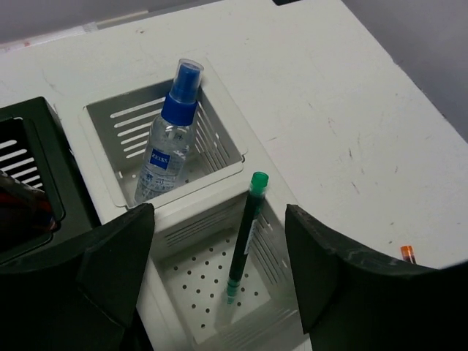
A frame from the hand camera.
To reach the dark green-capped pen at (x=245, y=235), the hand has to go right.
